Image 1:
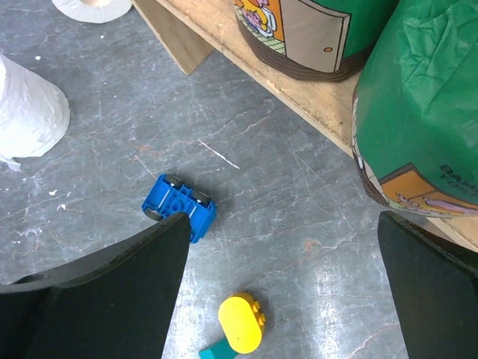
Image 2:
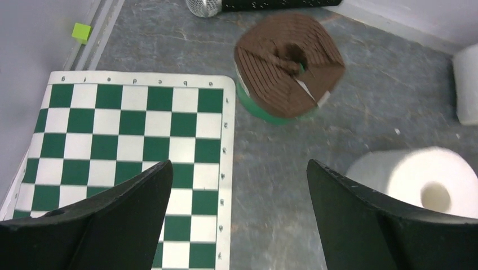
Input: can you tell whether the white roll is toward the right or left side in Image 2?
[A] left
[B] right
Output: [B]
